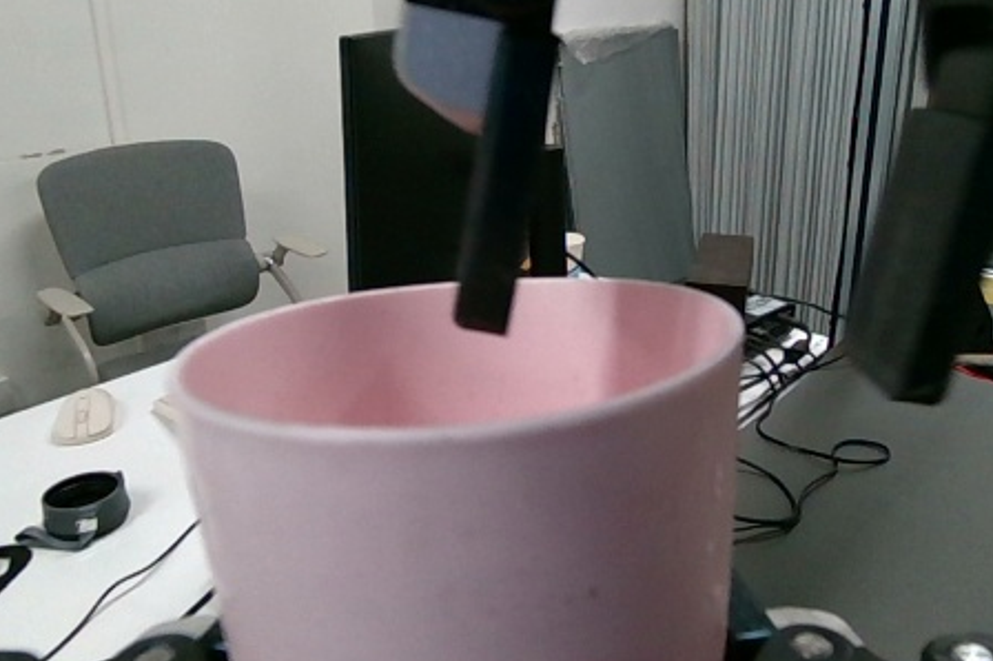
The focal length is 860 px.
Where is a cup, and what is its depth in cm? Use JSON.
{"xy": [466, 531], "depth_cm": 8.0}
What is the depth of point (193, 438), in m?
0.09
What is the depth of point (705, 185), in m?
2.67
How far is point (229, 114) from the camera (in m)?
2.33
